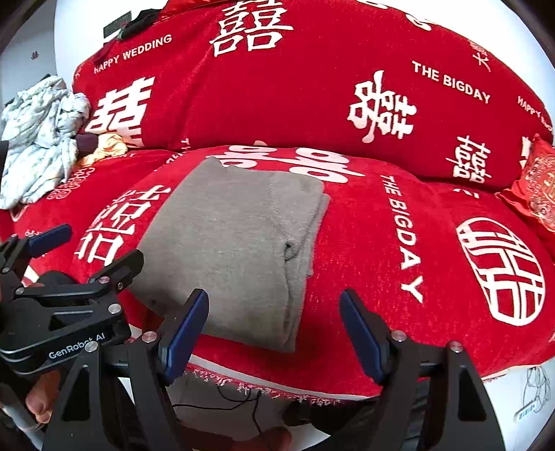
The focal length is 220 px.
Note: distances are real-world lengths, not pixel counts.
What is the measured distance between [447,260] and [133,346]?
15.13 inches

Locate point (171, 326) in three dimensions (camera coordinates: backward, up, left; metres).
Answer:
(-0.078, -0.042, 0.045)

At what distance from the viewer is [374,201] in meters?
0.37

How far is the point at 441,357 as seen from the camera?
2.34 inches

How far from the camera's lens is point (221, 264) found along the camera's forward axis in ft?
0.72

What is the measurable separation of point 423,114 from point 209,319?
0.69 metres

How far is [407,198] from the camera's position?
39.3cm

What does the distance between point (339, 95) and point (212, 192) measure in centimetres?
43.2

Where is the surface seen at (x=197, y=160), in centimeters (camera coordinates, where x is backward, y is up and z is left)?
(-53.4, 17.1, 21.0)

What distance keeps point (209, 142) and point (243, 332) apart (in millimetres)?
611

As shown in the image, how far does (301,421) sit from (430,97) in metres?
0.96

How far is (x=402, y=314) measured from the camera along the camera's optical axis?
0.22 metres

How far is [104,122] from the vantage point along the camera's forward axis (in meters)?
0.60

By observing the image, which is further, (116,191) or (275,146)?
(275,146)

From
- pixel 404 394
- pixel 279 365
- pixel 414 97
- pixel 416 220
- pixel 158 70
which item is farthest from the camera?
pixel 158 70

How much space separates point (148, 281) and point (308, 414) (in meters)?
0.47

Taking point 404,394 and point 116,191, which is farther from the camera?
point 116,191

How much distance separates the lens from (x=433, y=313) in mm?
215

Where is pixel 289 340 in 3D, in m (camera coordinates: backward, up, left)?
(-0.195, -0.113, -0.013)

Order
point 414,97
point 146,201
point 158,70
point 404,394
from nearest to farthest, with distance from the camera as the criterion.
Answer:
point 404,394, point 146,201, point 414,97, point 158,70

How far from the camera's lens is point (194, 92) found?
554 millimetres

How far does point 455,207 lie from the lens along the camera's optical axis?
16.70 inches

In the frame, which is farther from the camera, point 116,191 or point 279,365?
point 116,191
